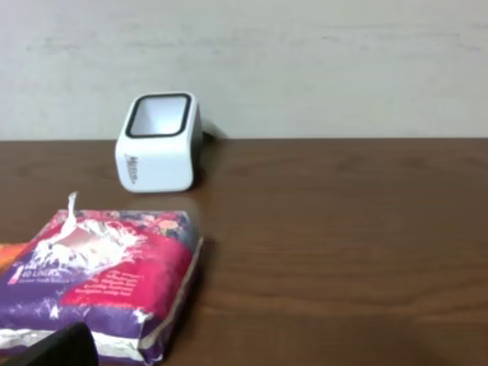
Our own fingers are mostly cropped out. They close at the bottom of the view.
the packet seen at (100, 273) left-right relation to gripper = left
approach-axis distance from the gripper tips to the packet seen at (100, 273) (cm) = 17
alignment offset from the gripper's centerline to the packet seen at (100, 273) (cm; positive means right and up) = [-13, -9]
